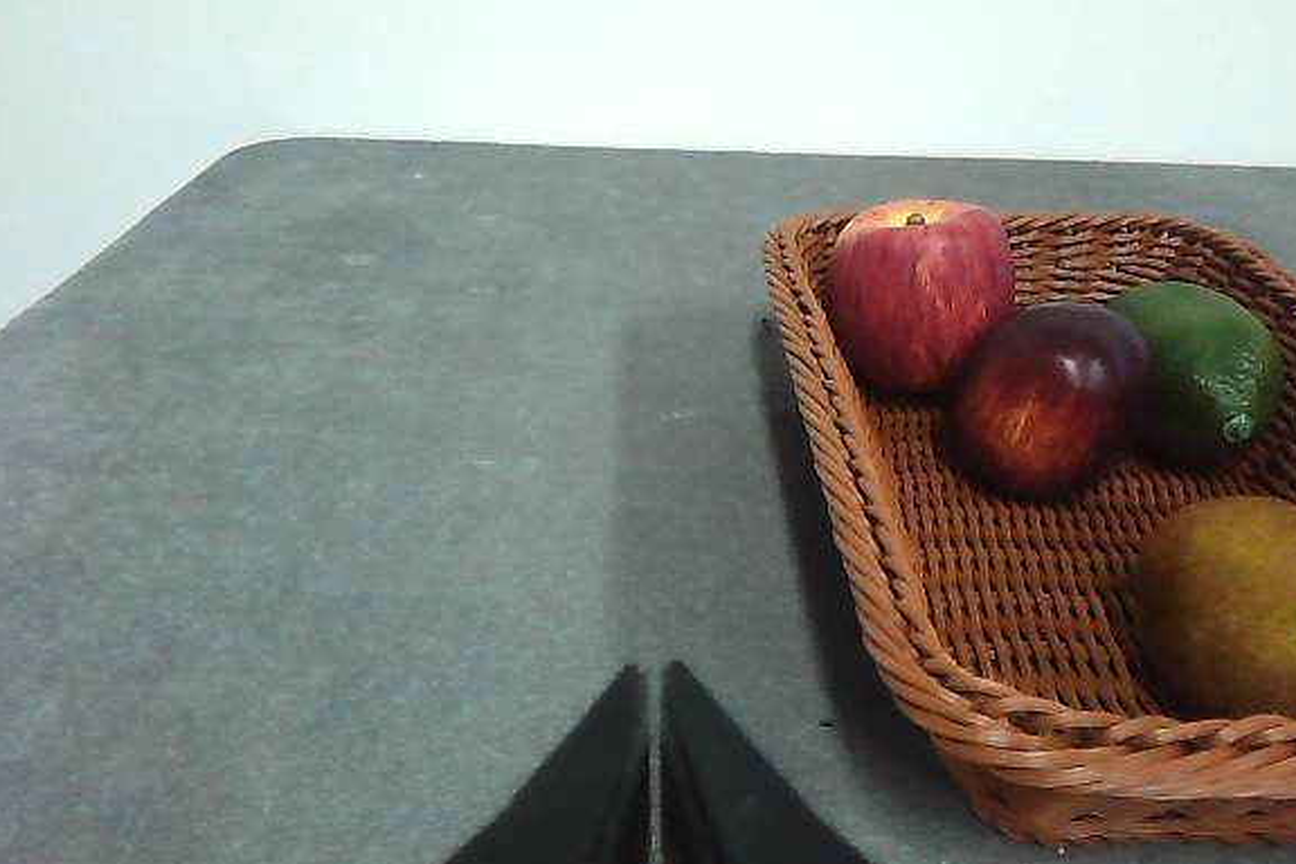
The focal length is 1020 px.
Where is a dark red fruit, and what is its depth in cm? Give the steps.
Position in the image: (1049, 394)
Opposite edges: (989, 482), (1116, 313)
Apparent size = sqrt((1116 - 989)^2 + (482 - 313)^2) = 211 px
True size ≈ 6.6 cm
Depth = focal length * true size / apparent size = 1020 * 6.6 / 211 = 31.9 cm
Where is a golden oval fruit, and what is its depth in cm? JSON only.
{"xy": [1252, 608], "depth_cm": 23.9}
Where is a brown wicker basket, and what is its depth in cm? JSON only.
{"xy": [887, 586], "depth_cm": 22.4}
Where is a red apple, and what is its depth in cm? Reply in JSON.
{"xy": [921, 291], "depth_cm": 35.8}
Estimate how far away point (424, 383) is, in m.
0.416
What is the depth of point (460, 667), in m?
0.282
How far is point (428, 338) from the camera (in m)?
0.450
